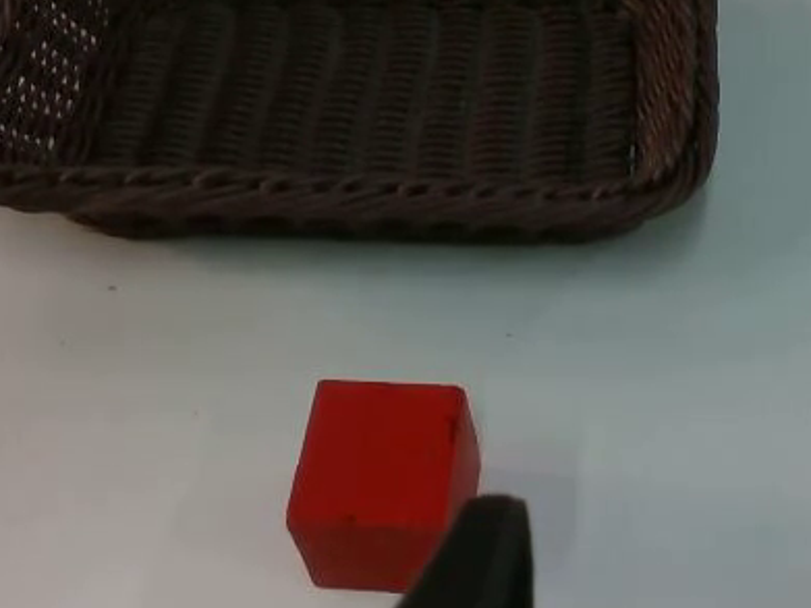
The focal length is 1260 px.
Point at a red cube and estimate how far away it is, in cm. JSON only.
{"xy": [388, 463], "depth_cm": 38.2}
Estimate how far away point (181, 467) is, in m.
0.444
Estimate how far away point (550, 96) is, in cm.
53.5
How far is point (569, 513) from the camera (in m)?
0.425
